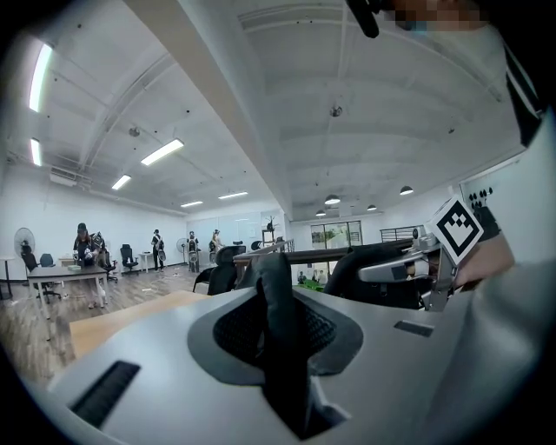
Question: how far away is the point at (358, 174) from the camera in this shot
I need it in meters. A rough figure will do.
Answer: 5.3 m

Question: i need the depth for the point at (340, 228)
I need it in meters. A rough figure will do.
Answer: 6.6 m

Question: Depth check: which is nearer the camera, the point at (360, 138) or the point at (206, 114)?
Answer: the point at (206, 114)

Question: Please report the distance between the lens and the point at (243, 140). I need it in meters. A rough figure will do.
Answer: 1.3 m

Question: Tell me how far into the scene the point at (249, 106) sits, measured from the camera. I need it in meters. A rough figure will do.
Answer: 1.1 m

